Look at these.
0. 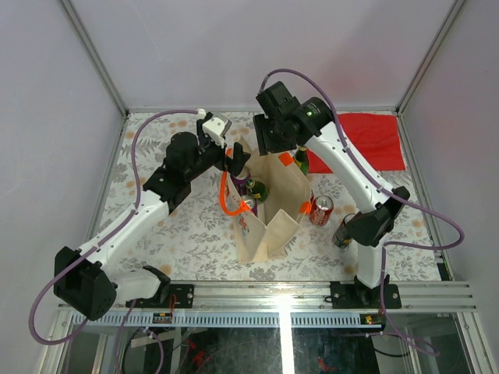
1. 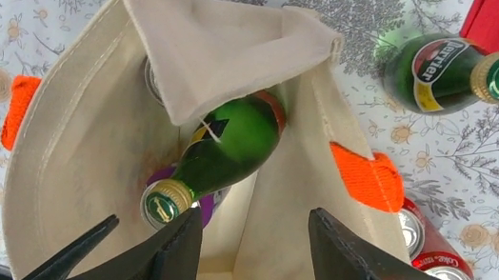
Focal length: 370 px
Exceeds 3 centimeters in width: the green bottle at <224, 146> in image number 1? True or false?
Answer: True
